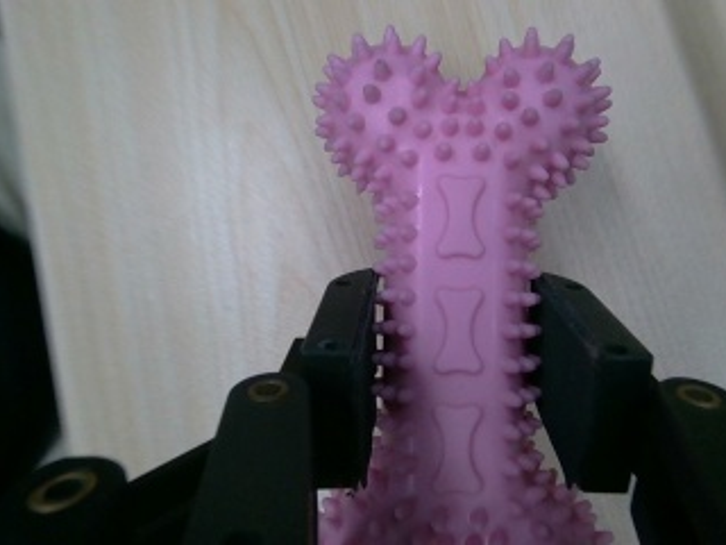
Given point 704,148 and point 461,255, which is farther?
point 704,148

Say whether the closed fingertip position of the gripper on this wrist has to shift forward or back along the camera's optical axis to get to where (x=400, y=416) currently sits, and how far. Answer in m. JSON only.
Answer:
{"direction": "back", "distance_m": 0.035}

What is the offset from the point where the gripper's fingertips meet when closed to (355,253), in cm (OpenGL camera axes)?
(-2.0, 1.2, -2.3)

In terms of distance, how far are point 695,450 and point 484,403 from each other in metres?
0.03

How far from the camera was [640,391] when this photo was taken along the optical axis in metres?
0.06

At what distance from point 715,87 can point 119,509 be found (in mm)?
158

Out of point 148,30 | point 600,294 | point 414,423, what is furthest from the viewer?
point 148,30

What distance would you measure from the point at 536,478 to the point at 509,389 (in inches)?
0.55

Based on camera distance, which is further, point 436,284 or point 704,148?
point 704,148

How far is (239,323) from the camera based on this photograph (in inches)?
5.36

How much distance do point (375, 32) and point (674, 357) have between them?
0.12 m

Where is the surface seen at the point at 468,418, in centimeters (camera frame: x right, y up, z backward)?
(1.6, -2.2, -7.2)

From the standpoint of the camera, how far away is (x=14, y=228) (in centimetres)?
25.1

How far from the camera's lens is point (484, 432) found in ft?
0.23

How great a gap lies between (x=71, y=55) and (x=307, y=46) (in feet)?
0.24

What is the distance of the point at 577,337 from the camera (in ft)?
0.23

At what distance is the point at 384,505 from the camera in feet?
0.25

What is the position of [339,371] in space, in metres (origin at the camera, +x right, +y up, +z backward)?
(-0.003, -0.013, -0.068)

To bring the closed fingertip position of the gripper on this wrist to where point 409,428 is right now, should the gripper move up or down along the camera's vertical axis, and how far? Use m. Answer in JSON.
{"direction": "down", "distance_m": 0.017}

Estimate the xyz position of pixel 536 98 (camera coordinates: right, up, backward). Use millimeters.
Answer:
(28, 28, -76)

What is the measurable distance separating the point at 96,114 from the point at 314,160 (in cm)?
6.8

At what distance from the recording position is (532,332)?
0.250 feet

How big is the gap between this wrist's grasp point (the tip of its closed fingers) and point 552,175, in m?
0.04

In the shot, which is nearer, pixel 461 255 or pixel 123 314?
pixel 461 255

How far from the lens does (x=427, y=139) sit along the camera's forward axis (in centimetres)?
7.7

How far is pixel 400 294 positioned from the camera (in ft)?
0.25

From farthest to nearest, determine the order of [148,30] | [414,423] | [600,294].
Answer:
[148,30] → [600,294] → [414,423]
